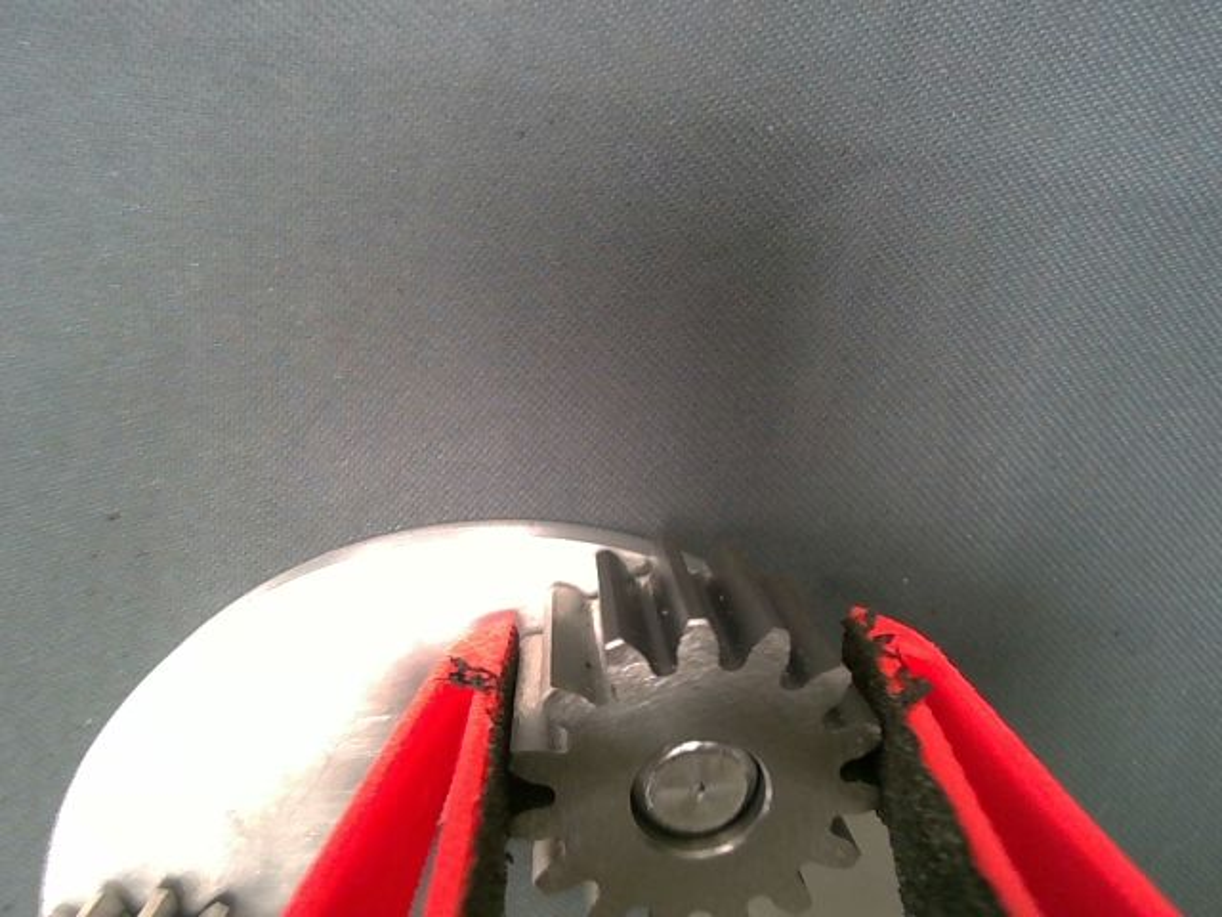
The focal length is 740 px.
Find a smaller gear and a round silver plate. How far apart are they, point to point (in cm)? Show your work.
Smaller gear: pixel (697, 767), depth ~ 7.9 cm
Round silver plate: pixel (289, 726), depth ~ 10.7 cm
Difference in the image plane ~ 5.7 cm
Depth difference = 10.7 - 7.9 = 2.8 cm
Total distance = sqrt(difference in the image plane**2 + depth difference**2) = sqrt(5.7**2 + 2.8**2) = 6.4 cm
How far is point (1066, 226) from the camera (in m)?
0.106
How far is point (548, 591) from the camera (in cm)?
9.9
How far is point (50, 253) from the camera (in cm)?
9.4
